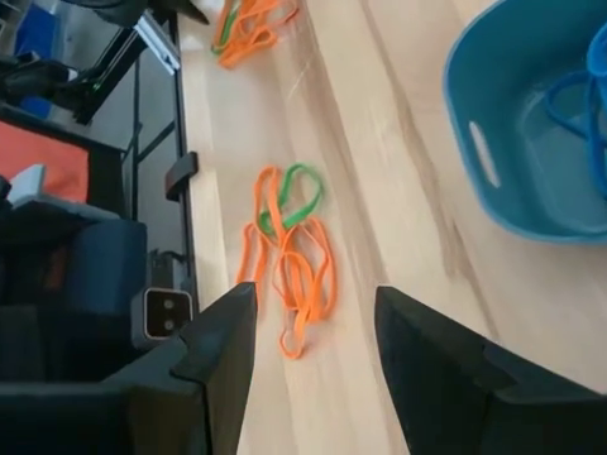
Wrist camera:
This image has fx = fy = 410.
Moving straight along its axis, the tool tip reaches the level of the teal basket @ (522,44) after 101 mm.
For a straight-on approach to the teal basket @ (522,44), shift the end effector 96 mm right and 69 mm up.
